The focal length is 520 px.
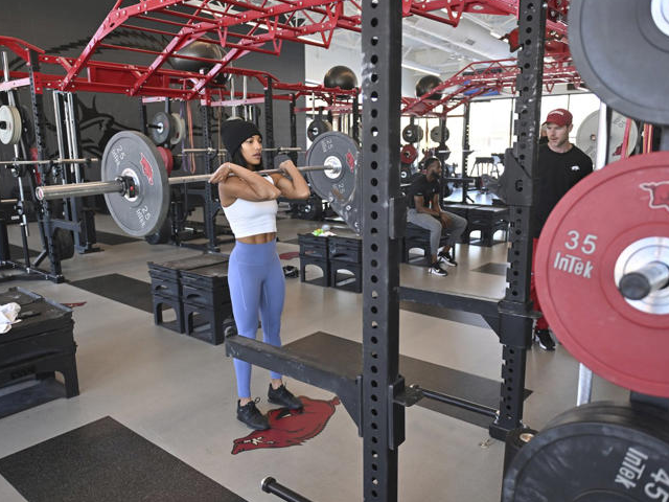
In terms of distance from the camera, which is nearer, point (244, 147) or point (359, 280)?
point (244, 147)

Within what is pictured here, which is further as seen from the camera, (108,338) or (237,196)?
(108,338)

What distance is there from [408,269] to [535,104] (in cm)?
352

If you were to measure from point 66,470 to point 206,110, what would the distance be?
4824 mm

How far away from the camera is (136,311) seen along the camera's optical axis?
387 cm

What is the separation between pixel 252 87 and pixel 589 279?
11.8 m

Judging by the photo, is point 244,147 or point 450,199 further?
point 450,199

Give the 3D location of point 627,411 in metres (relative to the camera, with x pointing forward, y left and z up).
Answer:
(0.82, -0.47, -0.26)

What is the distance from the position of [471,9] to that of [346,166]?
2270 millimetres

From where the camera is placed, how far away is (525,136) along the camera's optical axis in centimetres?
175

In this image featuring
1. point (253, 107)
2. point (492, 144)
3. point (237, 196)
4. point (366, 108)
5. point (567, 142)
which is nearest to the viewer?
point (366, 108)

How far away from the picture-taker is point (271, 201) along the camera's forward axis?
84.0 inches

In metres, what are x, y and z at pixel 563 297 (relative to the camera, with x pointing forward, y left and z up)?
(0.82, -0.37, -0.07)

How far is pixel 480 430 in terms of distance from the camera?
2166 millimetres

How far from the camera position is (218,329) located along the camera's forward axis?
3.20 meters

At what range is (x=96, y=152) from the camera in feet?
30.6

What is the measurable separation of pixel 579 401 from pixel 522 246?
0.87m

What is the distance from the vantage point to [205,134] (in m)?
6.06

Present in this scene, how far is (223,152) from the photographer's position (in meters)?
7.81

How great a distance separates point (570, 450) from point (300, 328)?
107 inches

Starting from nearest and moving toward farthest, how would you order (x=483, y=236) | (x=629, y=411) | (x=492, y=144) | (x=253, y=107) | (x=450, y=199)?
(x=629, y=411), (x=483, y=236), (x=253, y=107), (x=450, y=199), (x=492, y=144)

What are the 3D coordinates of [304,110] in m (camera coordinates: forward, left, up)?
(9.92, 0.57, 2.70)

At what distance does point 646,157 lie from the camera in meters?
0.72
